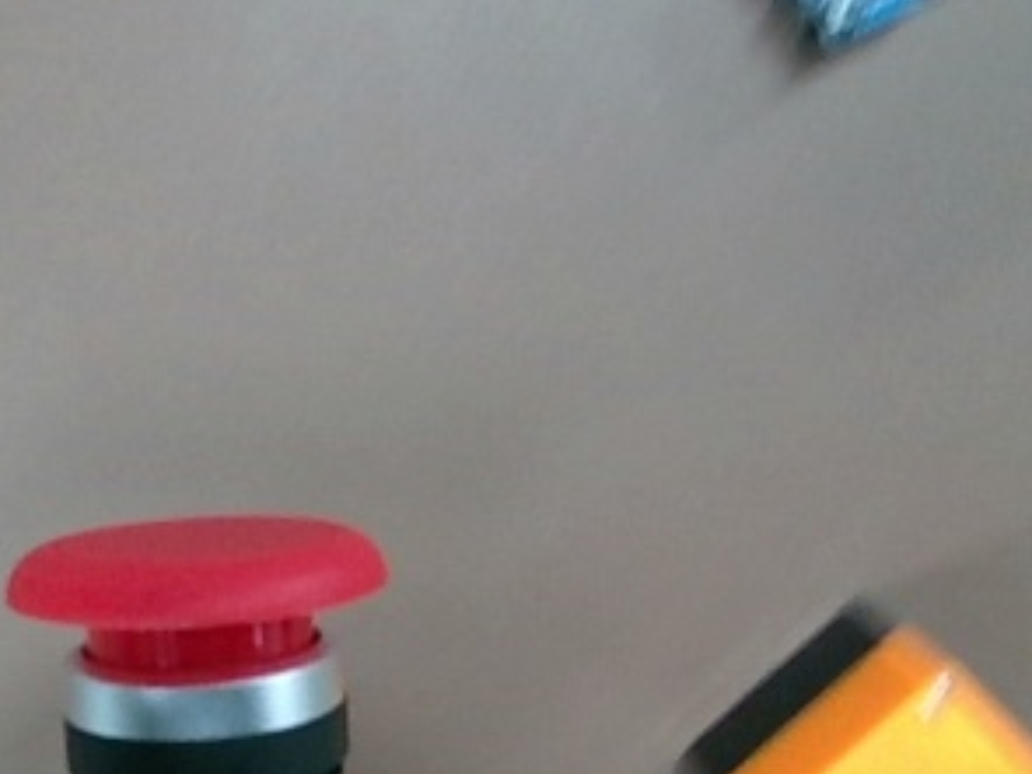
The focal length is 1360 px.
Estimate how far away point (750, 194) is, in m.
0.385
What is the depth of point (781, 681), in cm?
41.0
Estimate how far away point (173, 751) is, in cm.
13.5
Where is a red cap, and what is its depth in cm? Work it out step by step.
Pixel: (194, 600)
Edge pixels: (27, 615), (383, 582)
Size in pixels = √((383 − 27)² + (615 − 582)²) = 358 px
Physical size ≈ 3.8 cm
Depth = focal length × physical size / size in pixels = 1360 × 3.8 / 358 = 14.4 cm
